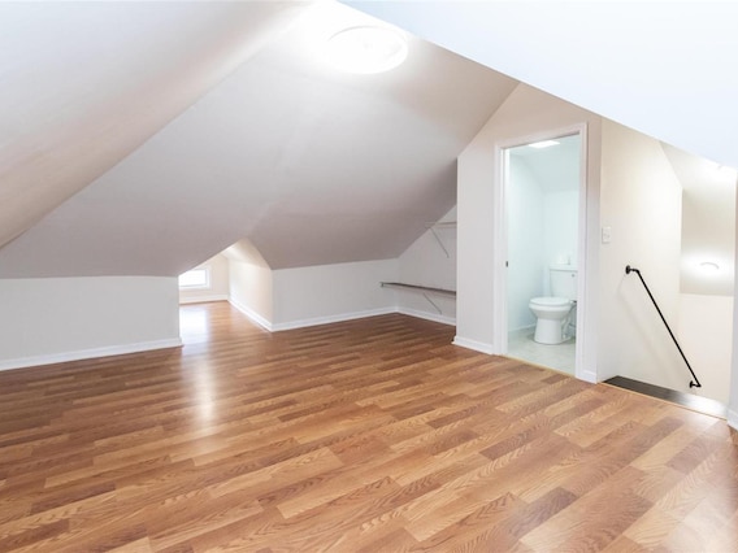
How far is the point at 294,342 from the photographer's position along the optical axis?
431cm

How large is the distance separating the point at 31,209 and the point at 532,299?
4487 millimetres

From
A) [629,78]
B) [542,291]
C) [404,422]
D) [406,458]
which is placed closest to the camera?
[629,78]

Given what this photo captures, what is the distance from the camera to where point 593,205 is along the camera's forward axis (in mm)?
2974

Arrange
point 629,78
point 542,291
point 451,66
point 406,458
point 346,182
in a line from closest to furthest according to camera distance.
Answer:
point 629,78, point 406,458, point 451,66, point 346,182, point 542,291

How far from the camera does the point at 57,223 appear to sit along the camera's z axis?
120 inches

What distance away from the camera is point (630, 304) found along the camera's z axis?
10.6ft

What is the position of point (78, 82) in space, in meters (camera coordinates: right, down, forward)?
(-0.82, -0.55, 1.12)

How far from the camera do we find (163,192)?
3.06m

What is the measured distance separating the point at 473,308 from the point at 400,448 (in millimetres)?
2028

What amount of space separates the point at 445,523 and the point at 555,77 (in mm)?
1546

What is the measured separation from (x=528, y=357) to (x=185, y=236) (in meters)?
3.30

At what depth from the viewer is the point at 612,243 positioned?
3040 mm

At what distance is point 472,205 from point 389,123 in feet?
3.67

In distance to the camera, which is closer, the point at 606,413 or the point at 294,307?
the point at 606,413

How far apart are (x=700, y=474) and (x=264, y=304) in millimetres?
4283

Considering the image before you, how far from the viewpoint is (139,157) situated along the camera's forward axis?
2685mm

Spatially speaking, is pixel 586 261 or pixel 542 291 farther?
pixel 542 291

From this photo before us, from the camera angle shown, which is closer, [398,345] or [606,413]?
[606,413]

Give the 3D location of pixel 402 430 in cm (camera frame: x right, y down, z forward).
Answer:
(18, 87, 232)

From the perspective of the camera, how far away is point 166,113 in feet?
7.21

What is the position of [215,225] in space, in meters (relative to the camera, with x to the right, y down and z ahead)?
(-1.42, -0.47, 3.71)

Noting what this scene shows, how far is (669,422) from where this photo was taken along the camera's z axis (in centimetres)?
240
